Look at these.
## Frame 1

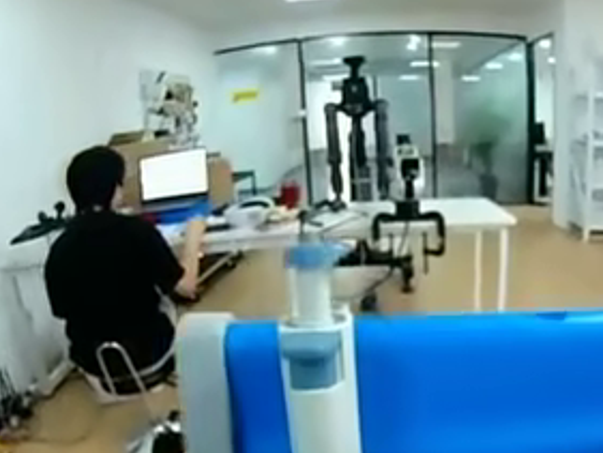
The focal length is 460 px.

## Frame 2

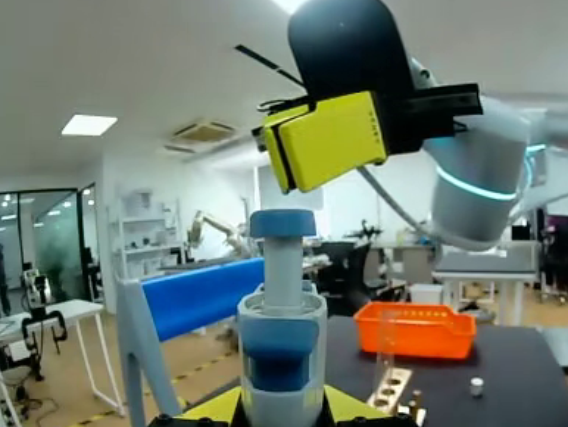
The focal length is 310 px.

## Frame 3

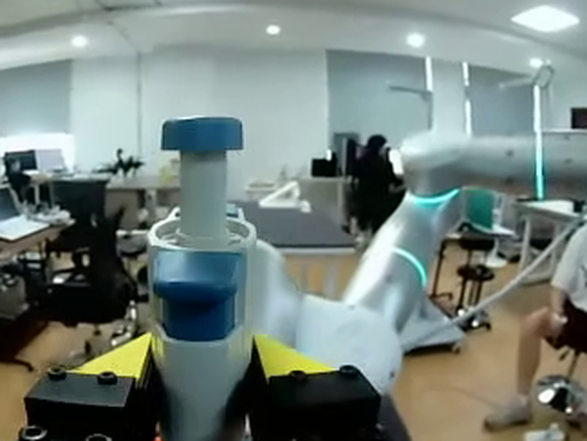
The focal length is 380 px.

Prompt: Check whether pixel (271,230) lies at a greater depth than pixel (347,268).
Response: nope

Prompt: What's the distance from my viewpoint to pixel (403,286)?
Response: approx. 1.6 feet

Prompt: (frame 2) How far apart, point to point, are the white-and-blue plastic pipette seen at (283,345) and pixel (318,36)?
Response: approx. 0.6 feet

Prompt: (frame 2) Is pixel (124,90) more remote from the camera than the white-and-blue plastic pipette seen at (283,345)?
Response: yep

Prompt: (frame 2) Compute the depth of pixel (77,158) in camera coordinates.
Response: approx. 14.2 feet

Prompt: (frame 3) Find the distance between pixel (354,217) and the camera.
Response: approx. 15.8 feet

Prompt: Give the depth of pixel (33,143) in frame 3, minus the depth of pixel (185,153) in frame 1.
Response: 8.7 feet

